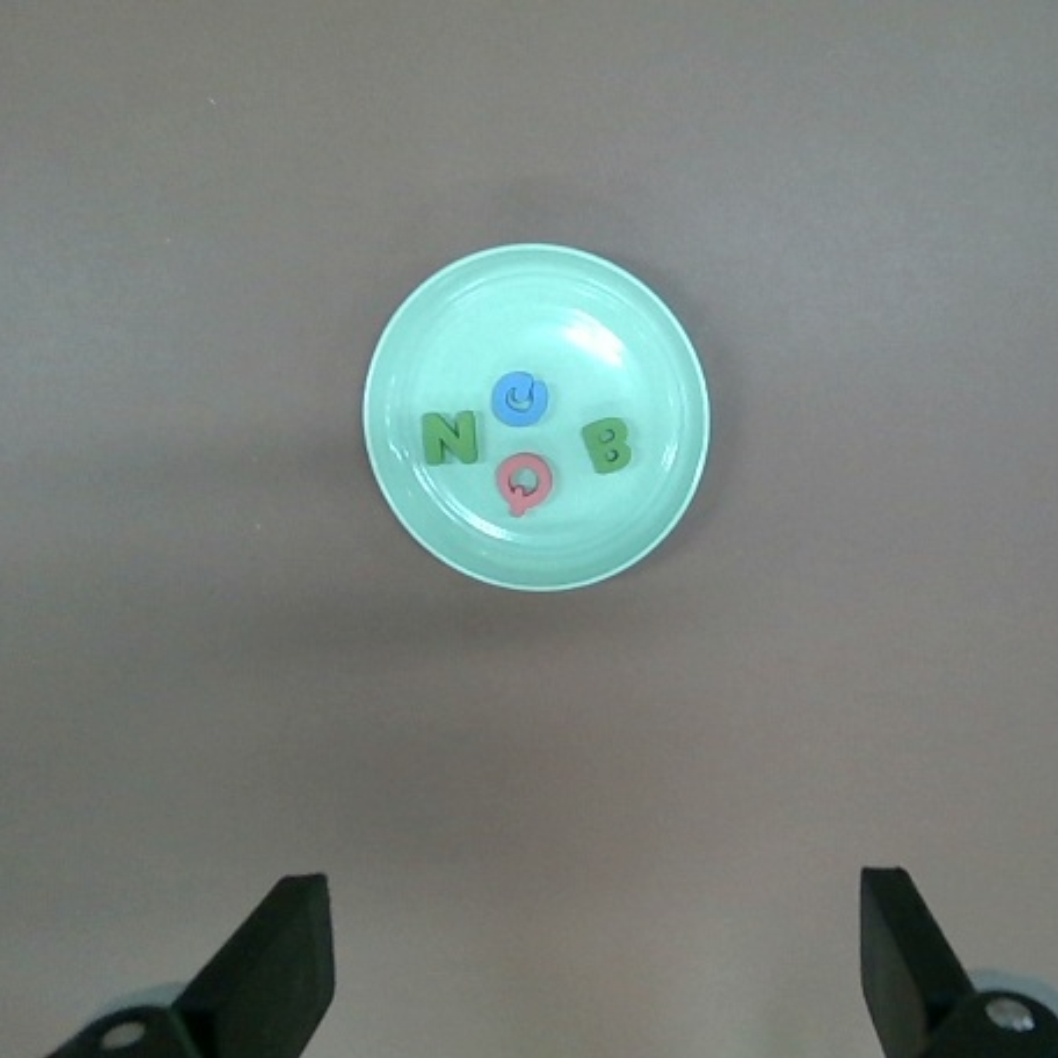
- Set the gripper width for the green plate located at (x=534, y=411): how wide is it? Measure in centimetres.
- 19.7 centimetres
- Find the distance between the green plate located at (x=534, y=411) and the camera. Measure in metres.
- 0.532 metres
